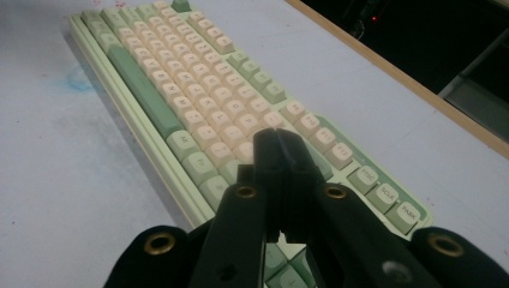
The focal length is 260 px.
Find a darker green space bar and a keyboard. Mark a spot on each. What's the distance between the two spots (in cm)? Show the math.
Darker green space bar: pixel (165, 121), depth ~ 19.9 cm
Keyboard: pixel (197, 97), depth ~ 22.6 cm
Gap in the image plane ~ 3.0 cm
Depth gap = 22.6 - 19.9 = 2.7 cm
Straight-line distance = sqrt(gap in the image plane**2 + depth gap**2) = sqrt(3.0**2 + 2.7**2) = 4.0 cm
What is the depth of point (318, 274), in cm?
7.0
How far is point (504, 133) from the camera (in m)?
1.310
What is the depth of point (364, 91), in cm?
36.5
